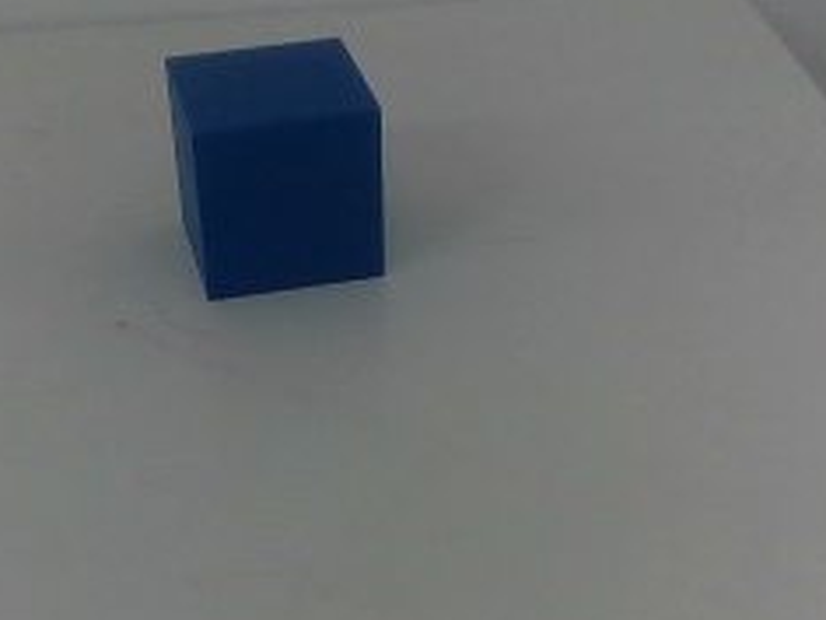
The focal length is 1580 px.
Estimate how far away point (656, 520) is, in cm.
35.8
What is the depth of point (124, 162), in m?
0.523
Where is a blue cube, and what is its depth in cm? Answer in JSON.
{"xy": [281, 166], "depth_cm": 42.5}
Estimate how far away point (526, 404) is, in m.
0.398
